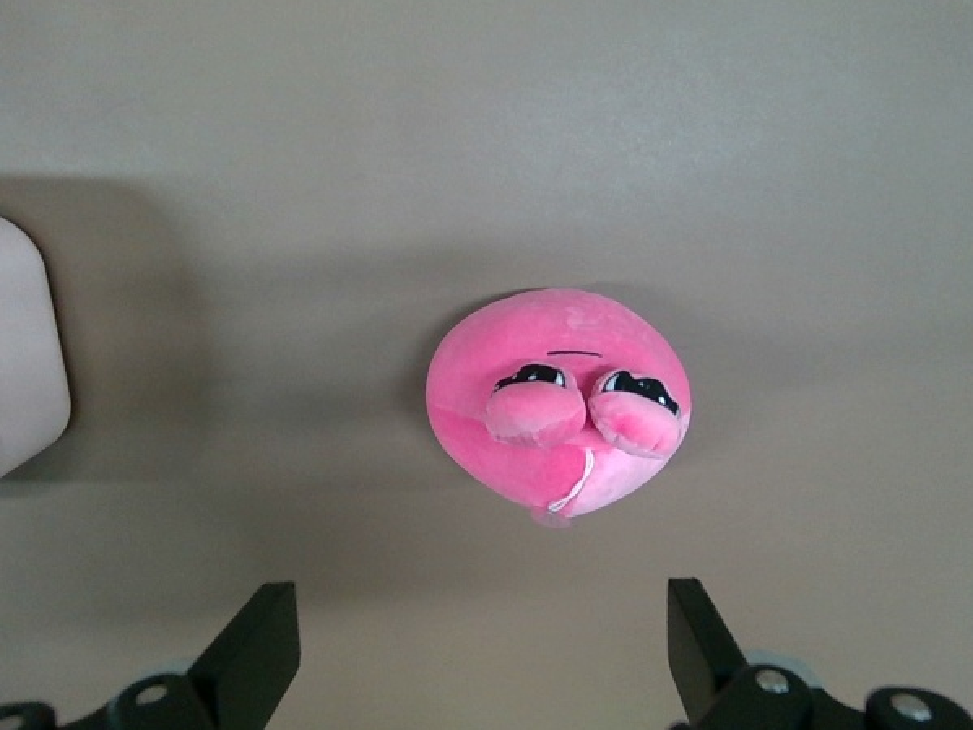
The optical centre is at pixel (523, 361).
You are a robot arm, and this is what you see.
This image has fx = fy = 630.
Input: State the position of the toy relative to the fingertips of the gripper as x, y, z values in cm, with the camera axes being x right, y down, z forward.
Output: (2.8, -4.2, 16.4)
